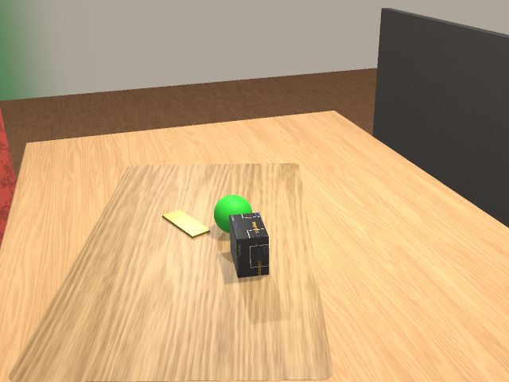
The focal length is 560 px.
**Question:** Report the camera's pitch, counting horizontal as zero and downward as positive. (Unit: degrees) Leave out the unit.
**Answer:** 25

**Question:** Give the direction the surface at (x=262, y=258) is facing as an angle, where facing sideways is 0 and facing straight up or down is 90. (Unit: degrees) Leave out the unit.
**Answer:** 0

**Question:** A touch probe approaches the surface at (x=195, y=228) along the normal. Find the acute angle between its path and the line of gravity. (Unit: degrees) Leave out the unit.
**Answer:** 0

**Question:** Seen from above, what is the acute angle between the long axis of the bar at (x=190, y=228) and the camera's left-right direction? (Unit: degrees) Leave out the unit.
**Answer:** 52

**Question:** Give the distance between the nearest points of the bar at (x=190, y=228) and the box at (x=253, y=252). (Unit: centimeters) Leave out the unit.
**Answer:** 6.6

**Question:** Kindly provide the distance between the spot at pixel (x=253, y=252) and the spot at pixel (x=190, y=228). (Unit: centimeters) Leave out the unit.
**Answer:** 16.4

